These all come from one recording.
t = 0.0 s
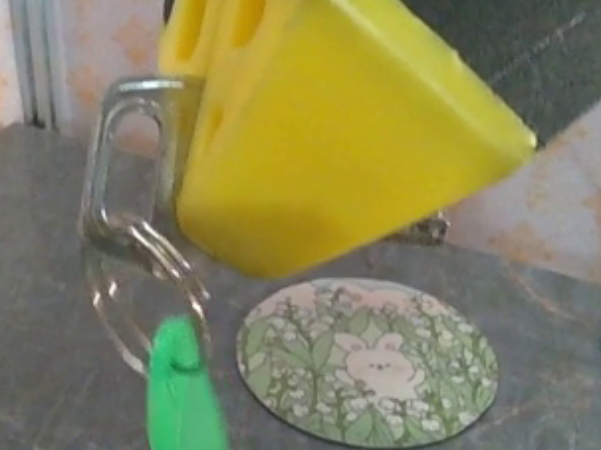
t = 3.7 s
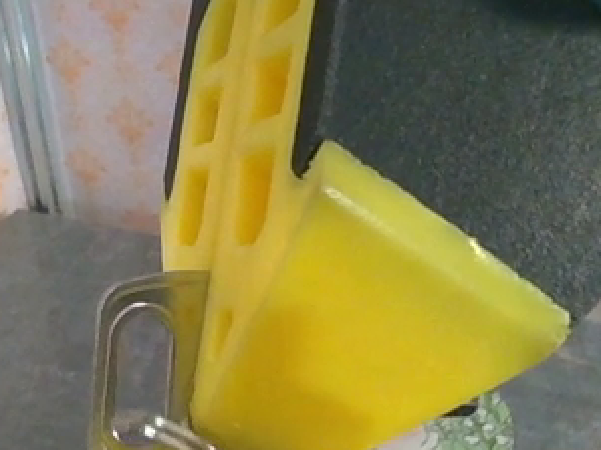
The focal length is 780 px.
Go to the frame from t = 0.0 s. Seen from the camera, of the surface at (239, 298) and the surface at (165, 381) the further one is the surface at (239, 298).
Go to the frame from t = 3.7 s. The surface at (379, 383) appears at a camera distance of 83 mm.
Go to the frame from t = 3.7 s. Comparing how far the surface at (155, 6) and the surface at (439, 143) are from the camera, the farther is the surface at (155, 6).
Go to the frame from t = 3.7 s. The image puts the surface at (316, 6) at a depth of 77 mm.
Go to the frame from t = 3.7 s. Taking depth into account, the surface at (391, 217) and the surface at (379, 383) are 21 mm apart.
